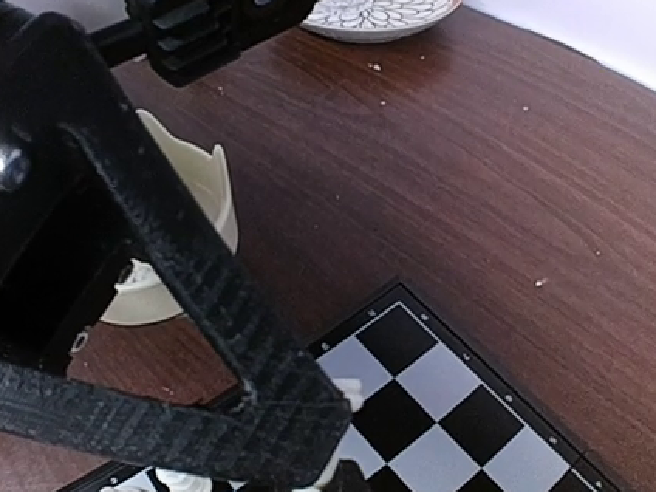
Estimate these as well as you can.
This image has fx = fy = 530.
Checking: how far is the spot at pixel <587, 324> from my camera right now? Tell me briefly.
Seen from the camera, the spot at pixel <587, 324> lies at a depth of 287 millimeters.
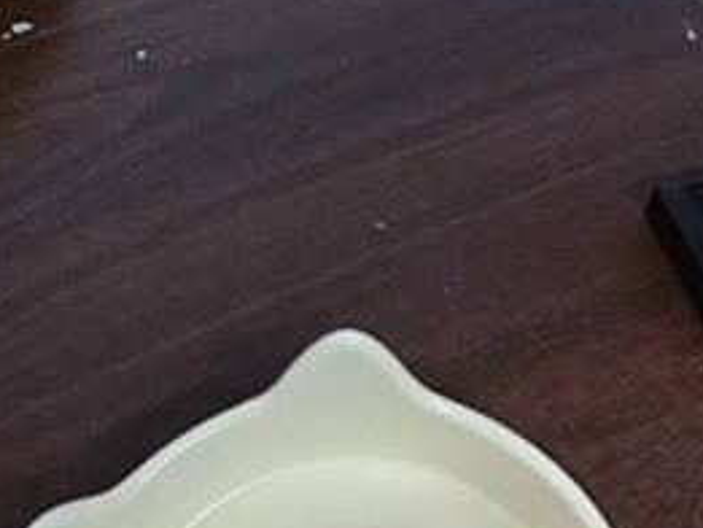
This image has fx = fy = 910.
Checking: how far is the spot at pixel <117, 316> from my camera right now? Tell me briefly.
Seen from the camera, the spot at pixel <117, 316> lies at a depth of 259 millimeters.
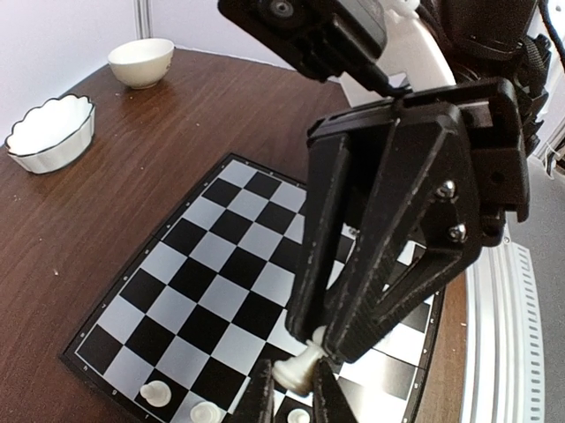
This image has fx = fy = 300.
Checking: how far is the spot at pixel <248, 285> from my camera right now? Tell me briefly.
Seen from the camera, the spot at pixel <248, 285> lies at a depth of 243 millimeters.
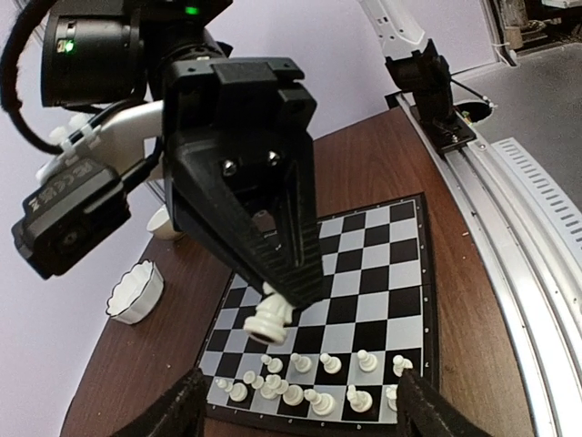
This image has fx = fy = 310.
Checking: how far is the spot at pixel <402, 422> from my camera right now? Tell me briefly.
Seen from the camera, the spot at pixel <402, 422> lies at a depth of 82 millimeters.
